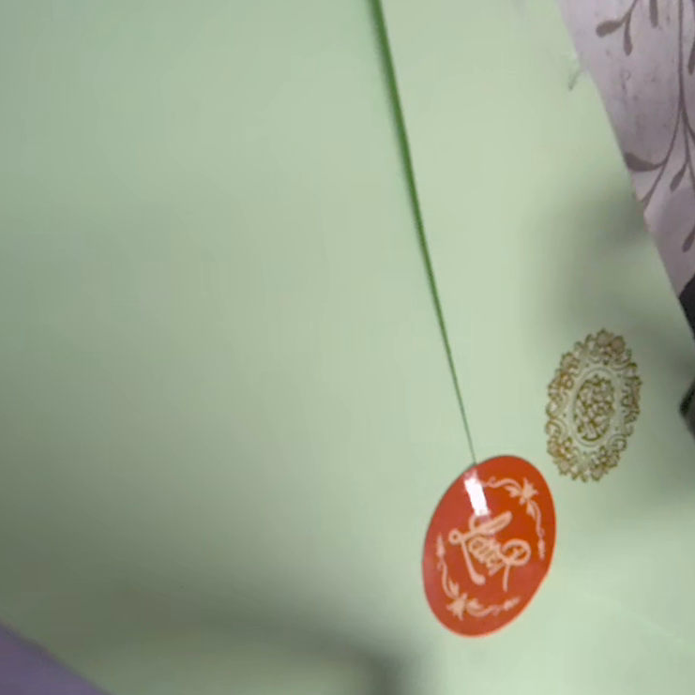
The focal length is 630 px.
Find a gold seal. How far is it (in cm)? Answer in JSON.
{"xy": [592, 404], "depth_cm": 10.8}
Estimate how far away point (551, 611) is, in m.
0.110
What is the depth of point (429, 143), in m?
0.082
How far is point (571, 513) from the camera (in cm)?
10.9
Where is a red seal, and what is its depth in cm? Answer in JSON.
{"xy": [491, 545], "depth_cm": 9.9}
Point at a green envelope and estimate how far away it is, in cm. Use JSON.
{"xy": [28, 212], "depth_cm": 6.0}
